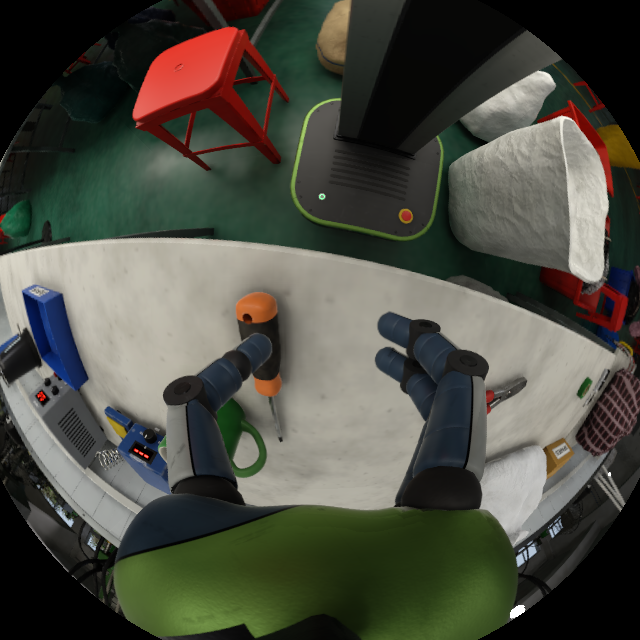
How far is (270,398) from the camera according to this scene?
21.0 centimetres

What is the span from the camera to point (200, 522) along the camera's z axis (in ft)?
0.072

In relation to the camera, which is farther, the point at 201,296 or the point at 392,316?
the point at 201,296

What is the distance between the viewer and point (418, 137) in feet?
1.221

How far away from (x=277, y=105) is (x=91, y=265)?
100.3cm

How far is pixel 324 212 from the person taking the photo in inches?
23.49

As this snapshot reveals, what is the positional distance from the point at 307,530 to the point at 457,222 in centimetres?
98.9

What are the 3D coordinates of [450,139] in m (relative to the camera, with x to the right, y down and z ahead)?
(0.619, -0.856, 0.626)

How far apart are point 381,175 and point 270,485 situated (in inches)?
33.58

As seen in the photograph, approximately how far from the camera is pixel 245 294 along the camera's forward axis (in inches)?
7.14

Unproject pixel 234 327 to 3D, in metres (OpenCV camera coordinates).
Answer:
(-0.082, 0.007, 0.195)

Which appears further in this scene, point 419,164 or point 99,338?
point 419,164

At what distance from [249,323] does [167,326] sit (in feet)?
0.403

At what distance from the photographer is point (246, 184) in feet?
2.540

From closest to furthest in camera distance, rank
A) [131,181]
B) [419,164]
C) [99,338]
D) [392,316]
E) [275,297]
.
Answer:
[392,316] → [275,297] → [99,338] → [419,164] → [131,181]

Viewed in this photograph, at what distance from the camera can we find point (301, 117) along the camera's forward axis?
2.101 feet

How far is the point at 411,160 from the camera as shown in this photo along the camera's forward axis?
508 mm

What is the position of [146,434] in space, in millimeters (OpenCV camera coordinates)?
(-304, 200, 251)

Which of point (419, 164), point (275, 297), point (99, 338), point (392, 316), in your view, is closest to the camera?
point (392, 316)

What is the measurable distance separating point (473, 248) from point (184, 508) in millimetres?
1035

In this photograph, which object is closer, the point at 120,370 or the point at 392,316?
the point at 392,316

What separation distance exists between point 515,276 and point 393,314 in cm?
135.1

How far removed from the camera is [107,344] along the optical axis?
0.218m
